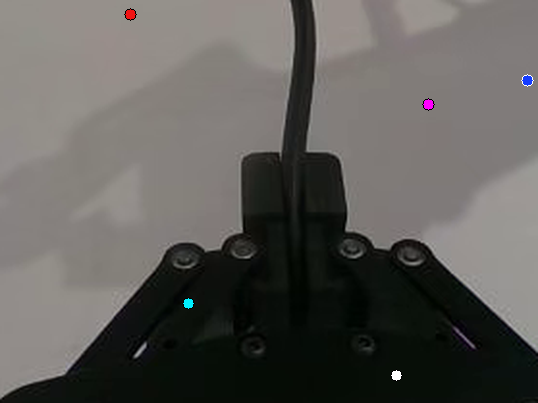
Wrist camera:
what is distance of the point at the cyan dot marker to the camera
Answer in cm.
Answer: roughly 14.5 cm
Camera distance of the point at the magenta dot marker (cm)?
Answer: roughly 29.4 cm
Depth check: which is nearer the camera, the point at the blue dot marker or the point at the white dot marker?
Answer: the point at the white dot marker
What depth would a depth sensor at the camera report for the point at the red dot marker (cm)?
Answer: roughly 36.4 cm
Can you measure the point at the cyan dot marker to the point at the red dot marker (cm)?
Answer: roughly 25.1 cm
